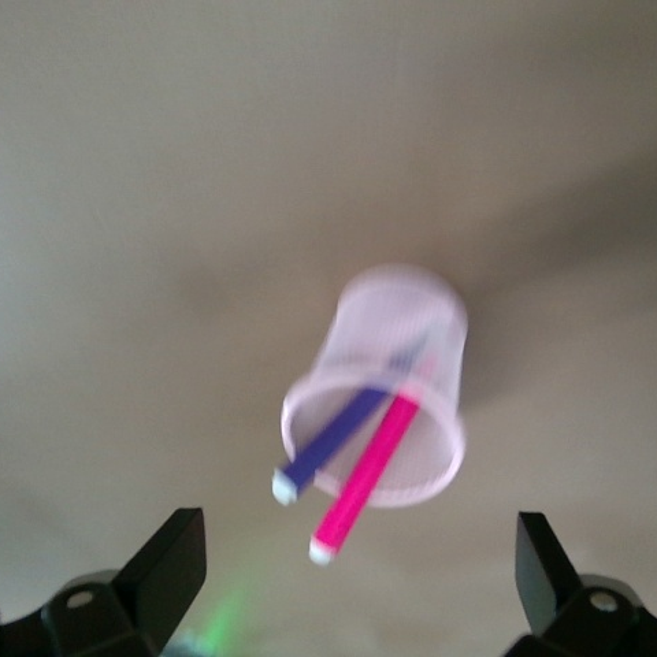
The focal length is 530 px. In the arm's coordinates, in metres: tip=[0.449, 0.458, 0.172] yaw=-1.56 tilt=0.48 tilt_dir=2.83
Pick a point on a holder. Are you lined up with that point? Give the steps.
Holder: pixel (401, 319)
Where the gripper would land: (427, 272)
Error right in the image: about -0.011 m
Error up in the image: about -0.016 m
Image right, in the arm's axes = (cos(yaw), sin(yaw)) = (cos(-1.56), sin(-1.56)) = (0.011, -1.000)
Image up, in the arm's axes = (-sin(yaw), cos(yaw)) = (1.000, 0.011)
Move = error right * image right + error up * image up = -0.011 * (0.011, -1.000) + (-0.016) * (1.000, 0.011) = (-0.016, 0.011) m
Goal = tip + move = (0.449, 0.458) + (-0.016, 0.011) = (0.433, 0.469) m
Length of the move = sqrt((-0.016)^2 + 0.011^2) = 0.019 m
Lined up (within 0.02 m)? 0.019 < 0.02, so yes
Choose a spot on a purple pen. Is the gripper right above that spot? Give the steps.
Purple pen: pixel (333, 441)
Where the gripper would land: (427, 272)
Error right in the image: about -0.040 m
Error up in the image: about -0.058 m
Image right, in the arm's axes = (cos(yaw), sin(yaw)) = (cos(-1.56), sin(-1.56)) = (0.011, -1.000)
Image up, in the arm's axes = (-sin(yaw), cos(yaw)) = (1.000, 0.011)
Move = error right * image right + error up * image up = -0.040 * (0.011, -1.000) + (-0.058) * (1.000, 0.011) = (-0.058, 0.039) m
Goal = tip + move = (0.449, 0.458) + (-0.058, 0.039) = (0.391, 0.497) m
Length of the move = sqrt((-0.058)^2 + 0.039^2) = 0.070 m
Lined up (within 0.02 m)? 0.070 >= 0.02, so no
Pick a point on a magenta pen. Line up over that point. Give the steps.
Magenta pen: pixel (368, 472)
Where the gripper would land: (427, 272)
Error right in the image: about -0.021 m
Error up in the image: about -0.076 m
Image right, in the arm's axes = (cos(yaw), sin(yaw)) = (cos(-1.56), sin(-1.56)) = (0.011, -1.000)
Image up, in the arm's axes = (-sin(yaw), cos(yaw)) = (1.000, 0.011)
Move = error right * image right + error up * image up = -0.021 * (0.011, -1.000) + (-0.076) * (1.000, 0.011) = (-0.076, 0.020) m
Goal = tip + move = (0.449, 0.458) + (-0.076, 0.020) = (0.373, 0.478) m
Length of the move = sqrt((-0.076)^2 + 0.020^2) = 0.079 m
Lined up before the move (within 0.02 m)? 0.079 >= 0.02, so no
